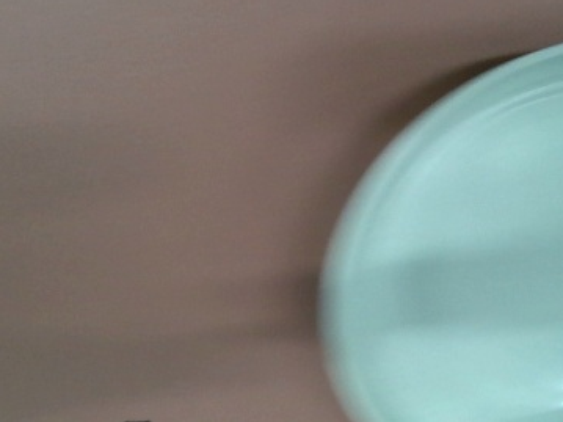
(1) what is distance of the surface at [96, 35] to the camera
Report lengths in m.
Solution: approx. 0.220 metres
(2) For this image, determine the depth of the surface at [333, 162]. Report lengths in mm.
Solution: approx. 228 millimetres
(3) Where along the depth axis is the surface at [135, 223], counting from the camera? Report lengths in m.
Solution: approx. 0.245 metres
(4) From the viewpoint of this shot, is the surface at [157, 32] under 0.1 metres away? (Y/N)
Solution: N
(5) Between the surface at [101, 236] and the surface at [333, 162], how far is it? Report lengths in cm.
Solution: approx. 9.6 centimetres
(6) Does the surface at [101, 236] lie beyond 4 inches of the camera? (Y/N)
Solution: Y
